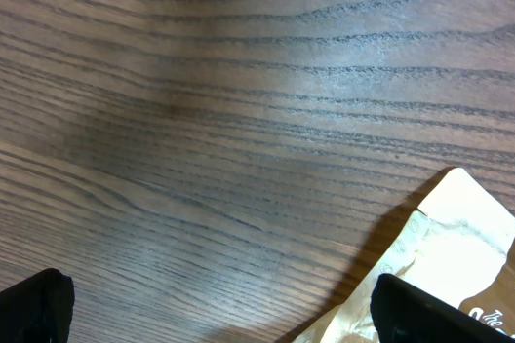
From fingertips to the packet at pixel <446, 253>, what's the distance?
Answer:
The packet at pixel <446, 253> is 13.0 cm away.
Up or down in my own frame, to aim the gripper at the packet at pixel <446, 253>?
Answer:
Move the gripper down.
